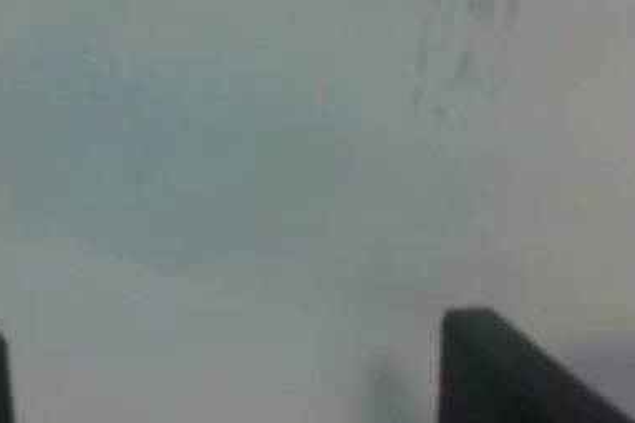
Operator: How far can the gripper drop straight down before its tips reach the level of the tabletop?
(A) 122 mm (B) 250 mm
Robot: B
